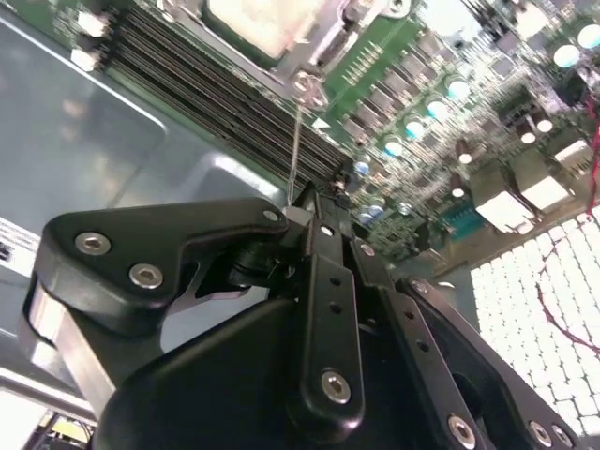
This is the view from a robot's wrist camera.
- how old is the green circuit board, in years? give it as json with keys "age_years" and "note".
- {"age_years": null, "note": "can't tell the board's age from a photo"}
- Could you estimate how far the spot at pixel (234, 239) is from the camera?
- Close to 3.9 inches.
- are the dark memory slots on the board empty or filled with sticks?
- they look empty, with no memory sticks standing in them.
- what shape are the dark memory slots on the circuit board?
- they're long, narrow, straight strips running side by side.
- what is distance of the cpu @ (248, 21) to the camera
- The camera is 6.4 inches from the cpu @ (248, 21).
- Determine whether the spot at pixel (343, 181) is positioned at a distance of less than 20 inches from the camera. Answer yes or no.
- yes
